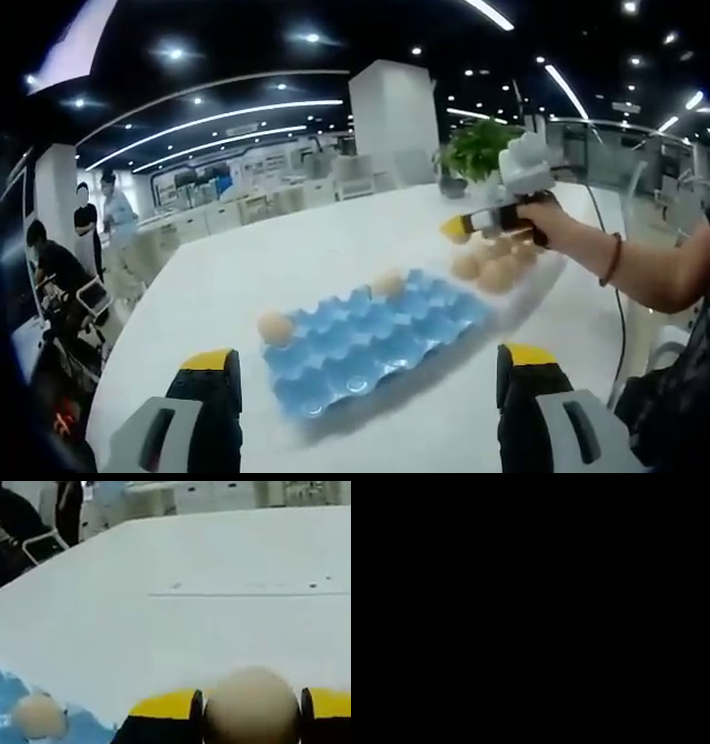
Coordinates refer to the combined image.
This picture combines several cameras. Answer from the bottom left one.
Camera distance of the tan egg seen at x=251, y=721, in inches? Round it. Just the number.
4
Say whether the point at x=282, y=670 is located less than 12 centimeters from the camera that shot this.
no
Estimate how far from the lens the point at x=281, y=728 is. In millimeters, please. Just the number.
90
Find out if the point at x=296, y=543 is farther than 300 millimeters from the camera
yes
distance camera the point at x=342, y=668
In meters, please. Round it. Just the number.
0.21
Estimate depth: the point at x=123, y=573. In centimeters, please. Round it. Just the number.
55
